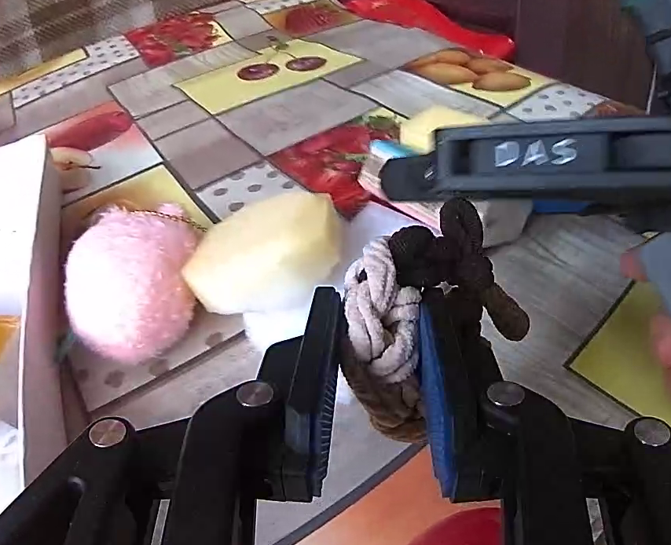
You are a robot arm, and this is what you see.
**Question:** Camera distance of the point at (579,225)?
1) 0.24 m
2) 0.39 m
**Answer:** 1)

**Question:** Give the depth of the point at (666,138) relative to the camera.
1) 0.10 m
2) 0.06 m
**Answer:** 1)

**Question:** Which one is farther, camera-wise: the point at (134,224) or the point at (380,25)?
1) the point at (134,224)
2) the point at (380,25)
**Answer:** 2)

**Question:** farther from camera: the point at (223,429) or the point at (590,339)?
1) the point at (590,339)
2) the point at (223,429)
**Answer:** 1)

**Question:** What depth does the camera see the point at (614,342) at?
1) 0.10 m
2) 0.18 m
**Answer:** 2)

